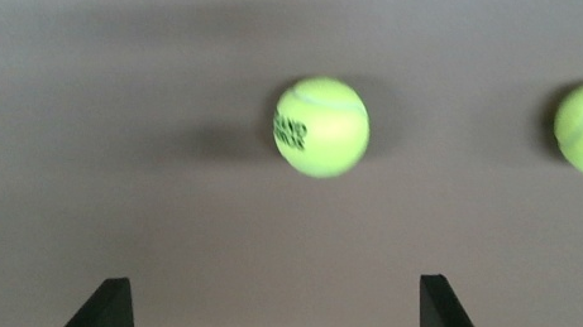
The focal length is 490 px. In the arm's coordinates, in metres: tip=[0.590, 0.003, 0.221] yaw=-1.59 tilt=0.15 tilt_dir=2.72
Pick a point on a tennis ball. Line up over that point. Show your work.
Tennis ball: at (321, 115)
Spot straight below the gripper: (304, 137)
Error right in the picture ≈ 0.011 m
Error up in the picture ≈ 0.013 m
Picture right, in the arm's axes = (cos(yaw), sin(yaw)) = (cos(-1.59), sin(-1.59)) = (-0.019, -1.000)
Picture up, in the arm's axes = (-sin(yaw), cos(yaw)) = (1.000, -0.019)
Move = error right · picture right + error up · picture up = 0.011 · (-0.019, -1.000) + 0.013 · (1.000, -0.019) = (0.013, -0.011) m
Goal = tip + move = (0.590, 0.003) + (0.013, -0.011) = (0.603, -0.008) m
Distance to move = √(0.013² + (-0.011)²) = 0.017 m
Lined up before moving (within 0.02 m)? 0.017 < 0.02, so yes
